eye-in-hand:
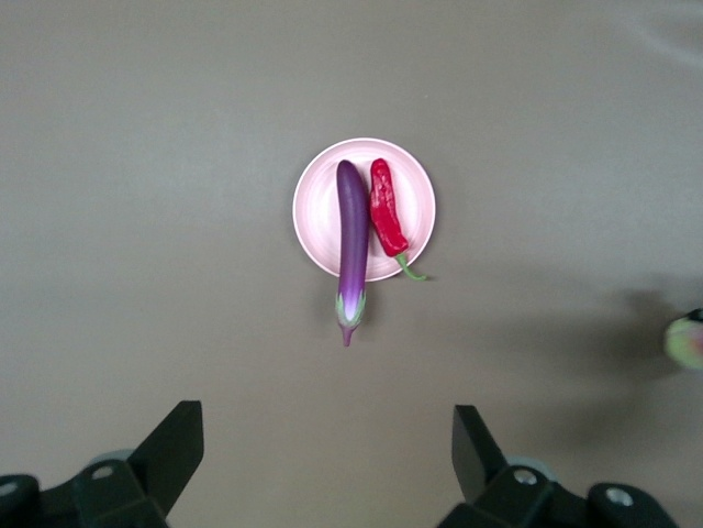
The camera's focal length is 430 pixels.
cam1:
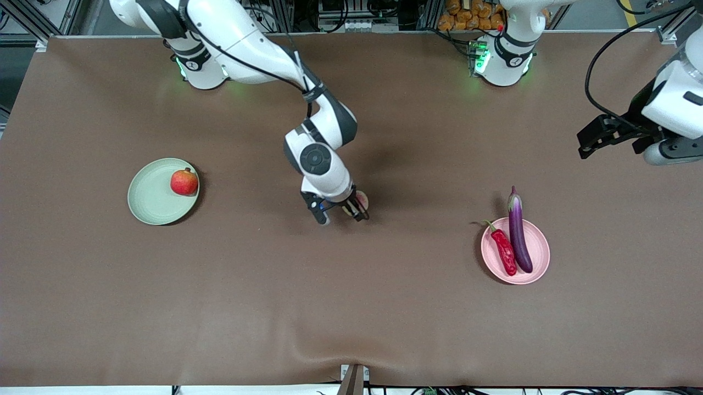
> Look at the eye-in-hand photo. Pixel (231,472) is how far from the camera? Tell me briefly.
Approximately 68.2 cm.
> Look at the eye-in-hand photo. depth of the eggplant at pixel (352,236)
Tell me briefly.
57.2 cm, roughly.
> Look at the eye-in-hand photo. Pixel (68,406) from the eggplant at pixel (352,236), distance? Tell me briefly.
54.6 cm
